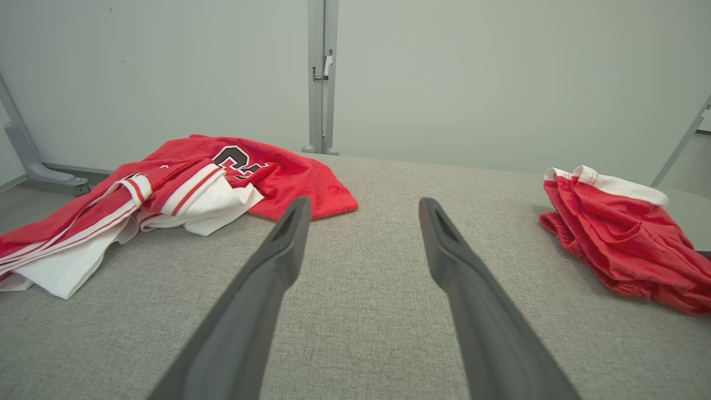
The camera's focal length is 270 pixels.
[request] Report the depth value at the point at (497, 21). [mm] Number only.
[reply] 569
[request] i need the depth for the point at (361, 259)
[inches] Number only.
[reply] 9.5
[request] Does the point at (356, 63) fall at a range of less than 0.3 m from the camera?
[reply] no
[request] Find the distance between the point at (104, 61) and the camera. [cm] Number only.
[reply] 66.8
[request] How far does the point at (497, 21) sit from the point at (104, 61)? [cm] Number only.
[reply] 96.1
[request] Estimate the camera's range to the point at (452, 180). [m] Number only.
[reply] 0.396
